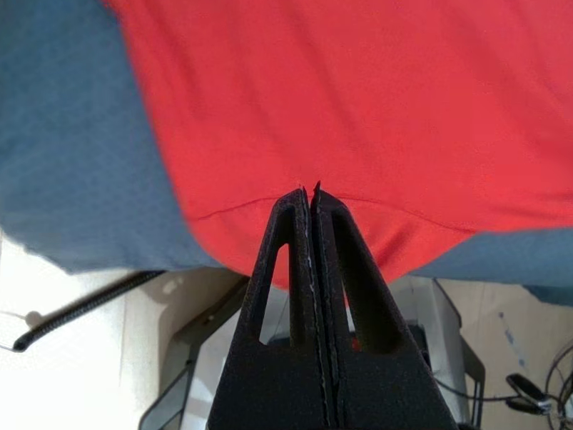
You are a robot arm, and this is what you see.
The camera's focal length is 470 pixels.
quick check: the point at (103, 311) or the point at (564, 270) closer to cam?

The point at (564, 270).

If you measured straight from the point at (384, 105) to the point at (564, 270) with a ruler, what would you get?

9.8 inches.

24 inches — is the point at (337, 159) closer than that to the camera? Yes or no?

Yes.

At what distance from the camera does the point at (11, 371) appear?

28.9 inches.

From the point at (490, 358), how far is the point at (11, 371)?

38.1 inches.

